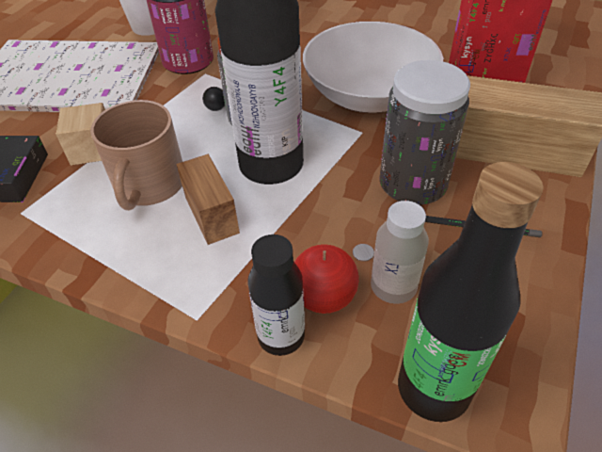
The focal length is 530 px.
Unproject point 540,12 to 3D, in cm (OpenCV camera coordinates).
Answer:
(27.0, -24.0, 59.8)

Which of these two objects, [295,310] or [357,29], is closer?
[295,310]

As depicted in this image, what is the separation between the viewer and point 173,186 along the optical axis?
1.905ft

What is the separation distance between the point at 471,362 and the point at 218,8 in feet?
1.167

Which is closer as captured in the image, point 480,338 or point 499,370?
point 480,338

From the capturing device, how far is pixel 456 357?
33.7cm

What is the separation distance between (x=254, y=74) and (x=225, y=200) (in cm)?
12.0

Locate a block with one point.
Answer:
[209,199]

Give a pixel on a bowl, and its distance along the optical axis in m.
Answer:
(364, 61), 0.735 m

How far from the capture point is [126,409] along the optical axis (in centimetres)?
108.4

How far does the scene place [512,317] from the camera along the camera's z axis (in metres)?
0.315

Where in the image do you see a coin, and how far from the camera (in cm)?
[363,252], 52.5 cm

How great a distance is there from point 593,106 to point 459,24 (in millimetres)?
194

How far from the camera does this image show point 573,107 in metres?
0.558

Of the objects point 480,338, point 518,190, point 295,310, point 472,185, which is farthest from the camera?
point 472,185

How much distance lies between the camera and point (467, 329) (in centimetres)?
31.2

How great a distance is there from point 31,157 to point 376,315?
1.393ft

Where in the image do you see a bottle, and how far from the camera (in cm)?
(277, 296), 39.1 cm

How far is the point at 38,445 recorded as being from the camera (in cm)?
104.0

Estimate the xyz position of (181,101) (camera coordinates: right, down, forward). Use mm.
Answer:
(-159, -165, 704)

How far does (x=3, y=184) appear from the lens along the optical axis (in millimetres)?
566
